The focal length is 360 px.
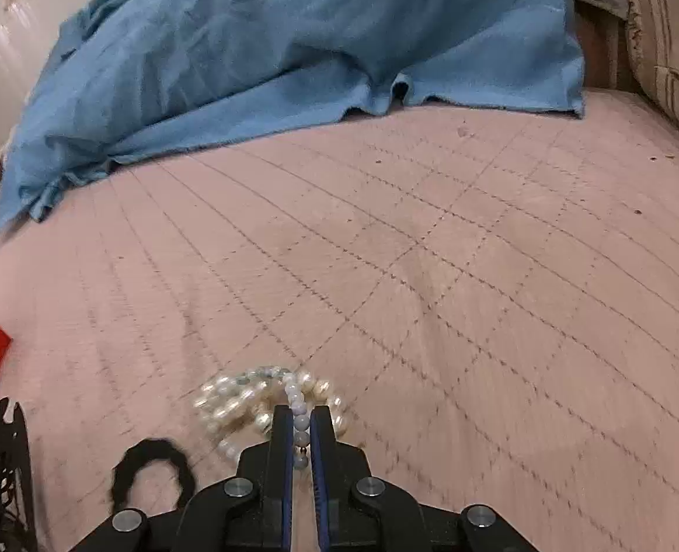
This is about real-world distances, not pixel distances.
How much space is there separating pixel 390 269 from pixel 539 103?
0.945 feet

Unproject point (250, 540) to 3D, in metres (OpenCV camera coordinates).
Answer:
(-0.017, 0.054, 0.057)

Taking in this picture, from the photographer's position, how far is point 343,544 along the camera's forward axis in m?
0.06

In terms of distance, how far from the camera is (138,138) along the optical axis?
43.2 cm

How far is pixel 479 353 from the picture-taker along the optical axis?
0.516ft

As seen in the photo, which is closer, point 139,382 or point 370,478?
point 370,478

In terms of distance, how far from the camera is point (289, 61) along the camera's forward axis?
1.216ft

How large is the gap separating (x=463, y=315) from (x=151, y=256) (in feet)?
0.77

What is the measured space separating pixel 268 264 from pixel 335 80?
0.28 meters

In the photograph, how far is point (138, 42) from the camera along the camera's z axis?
348 mm

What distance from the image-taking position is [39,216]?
0.40 m

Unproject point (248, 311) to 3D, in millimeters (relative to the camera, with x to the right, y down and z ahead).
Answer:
(-53, 20, 203)

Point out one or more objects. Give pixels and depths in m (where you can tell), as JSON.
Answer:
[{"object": "pink quilted bedspread", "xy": [477, 270], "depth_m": 0.190}, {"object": "pearl necklace", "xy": [243, 395]}]

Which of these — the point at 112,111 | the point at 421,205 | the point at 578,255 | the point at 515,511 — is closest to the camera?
the point at 515,511

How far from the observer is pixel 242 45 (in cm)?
35.3

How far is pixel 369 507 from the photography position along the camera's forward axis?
0.222 ft

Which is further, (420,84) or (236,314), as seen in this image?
(420,84)

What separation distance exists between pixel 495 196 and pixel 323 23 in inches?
10.86
